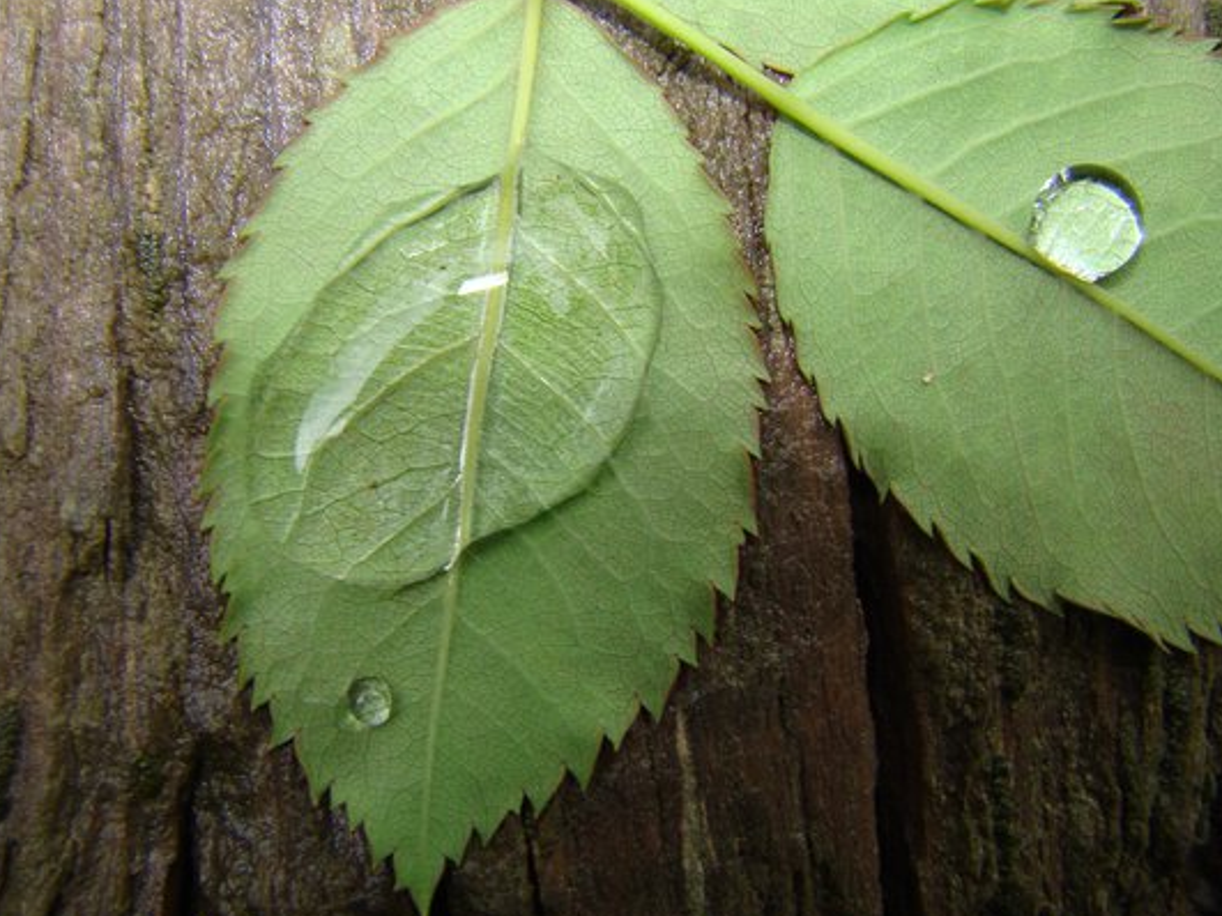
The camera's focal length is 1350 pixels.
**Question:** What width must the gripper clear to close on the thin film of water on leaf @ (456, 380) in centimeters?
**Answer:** 1.4

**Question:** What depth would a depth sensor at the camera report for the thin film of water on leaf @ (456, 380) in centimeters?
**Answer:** 5.7

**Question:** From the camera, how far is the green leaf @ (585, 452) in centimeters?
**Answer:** 5.7

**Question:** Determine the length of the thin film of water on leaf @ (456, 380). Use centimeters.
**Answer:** 2.1

